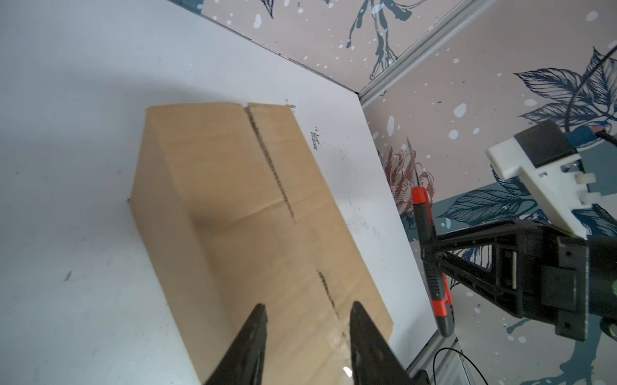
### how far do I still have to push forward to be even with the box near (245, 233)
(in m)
0.056 m.

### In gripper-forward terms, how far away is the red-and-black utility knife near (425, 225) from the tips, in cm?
12.3 cm.

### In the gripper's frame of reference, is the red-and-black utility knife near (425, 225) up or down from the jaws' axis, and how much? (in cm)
4.7 cm down.

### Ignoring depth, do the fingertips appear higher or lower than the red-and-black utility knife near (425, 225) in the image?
Lower.

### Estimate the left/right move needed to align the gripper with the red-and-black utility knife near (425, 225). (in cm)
12.6 cm right.

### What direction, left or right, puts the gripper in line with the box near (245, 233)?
Left.

